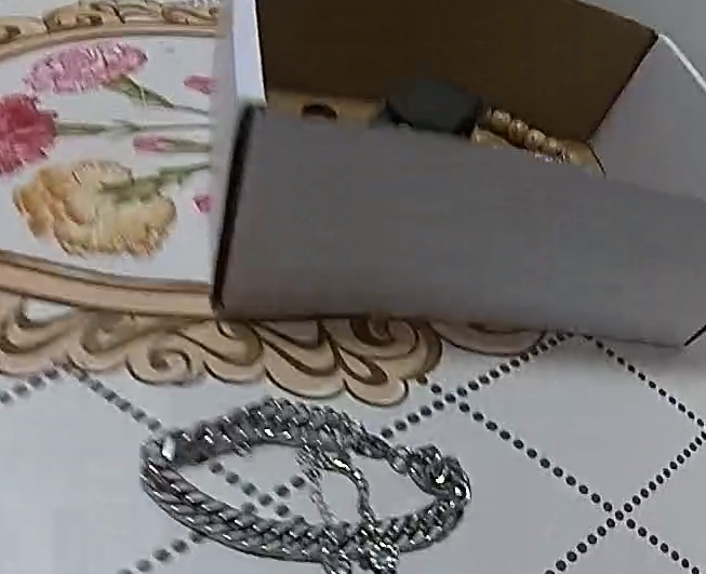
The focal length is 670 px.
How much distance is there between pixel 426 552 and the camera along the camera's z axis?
6.24 inches

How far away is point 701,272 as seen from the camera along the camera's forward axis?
0.653 ft

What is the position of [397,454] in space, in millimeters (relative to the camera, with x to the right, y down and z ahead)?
(12, 45, 173)

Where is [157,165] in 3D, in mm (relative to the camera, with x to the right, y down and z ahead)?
(-66, -44, 221)

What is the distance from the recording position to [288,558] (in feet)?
0.484

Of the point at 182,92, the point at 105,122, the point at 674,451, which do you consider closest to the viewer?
the point at 674,451

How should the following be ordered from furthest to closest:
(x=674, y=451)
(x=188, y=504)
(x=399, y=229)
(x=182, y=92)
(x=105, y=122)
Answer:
1. (x=182, y=92)
2. (x=105, y=122)
3. (x=674, y=451)
4. (x=399, y=229)
5. (x=188, y=504)

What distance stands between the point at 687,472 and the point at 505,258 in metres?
0.099

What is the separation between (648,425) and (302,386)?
12.0cm

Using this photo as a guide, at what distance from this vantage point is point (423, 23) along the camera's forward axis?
0.818 feet

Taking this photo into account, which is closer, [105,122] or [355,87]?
[105,122]

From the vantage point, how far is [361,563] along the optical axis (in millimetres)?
152

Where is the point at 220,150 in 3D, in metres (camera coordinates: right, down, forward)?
(-0.036, -0.039, 0.182)

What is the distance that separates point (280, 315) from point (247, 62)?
0.077m

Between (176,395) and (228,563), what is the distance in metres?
0.047

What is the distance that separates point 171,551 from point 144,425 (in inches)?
1.35

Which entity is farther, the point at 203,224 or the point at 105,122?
the point at 105,122

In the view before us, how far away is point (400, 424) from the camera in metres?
0.181

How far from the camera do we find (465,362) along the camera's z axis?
201 mm

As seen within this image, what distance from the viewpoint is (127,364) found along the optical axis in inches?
6.71

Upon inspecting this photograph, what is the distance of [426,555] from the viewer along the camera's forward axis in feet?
0.519

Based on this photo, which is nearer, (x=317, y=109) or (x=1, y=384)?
(x=1, y=384)

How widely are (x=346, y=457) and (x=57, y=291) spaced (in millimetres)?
95
